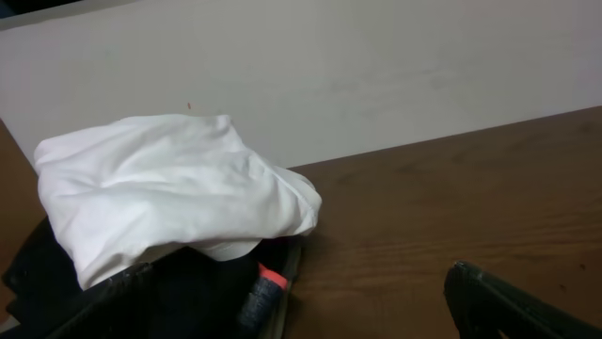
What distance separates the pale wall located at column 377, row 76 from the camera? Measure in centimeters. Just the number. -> 57.1
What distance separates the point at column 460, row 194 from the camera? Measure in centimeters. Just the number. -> 44.1
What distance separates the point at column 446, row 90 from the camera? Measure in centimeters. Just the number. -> 58.8
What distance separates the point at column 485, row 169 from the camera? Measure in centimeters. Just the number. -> 48.9
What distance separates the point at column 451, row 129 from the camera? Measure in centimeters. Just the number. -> 62.2
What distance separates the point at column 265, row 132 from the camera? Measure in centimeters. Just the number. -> 60.4
